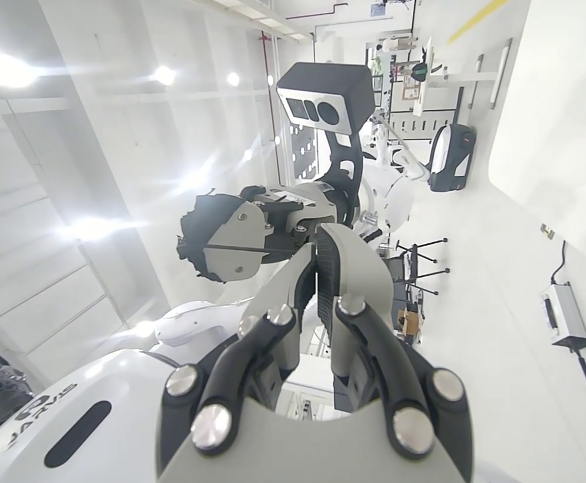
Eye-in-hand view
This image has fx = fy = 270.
Operator: What's the distance to pixel column 396, row 0 from the camera position?
Robot: The camera is 5.66 meters from pixel column 396, row 0.
Operator: Please tell me the depth of pixel column 18, row 156 as seen from the camera.
Robot: Pixel column 18, row 156 sits about 3.36 meters away.
Operator: Could you check if pixel column 353, row 190 is closer to the camera than 0.4 meters? Reply YES or NO.
Robot: YES
Operator: Camera-to-pixel column 512, row 57 range?
Robot: Roughly 1.80 meters.
Operator: Please report the distance between the lens and pixel column 325, row 105.
Robot: 0.18 meters.
Operator: Where along the depth axis is pixel column 486, row 427, counting from the camera?
Robot: It's 1.68 meters away.
Operator: Estimate, in the real 3D scene, the distance from pixel column 486, row 427 to pixel column 52, row 215.
Robot: Straight line: 5.03 meters.
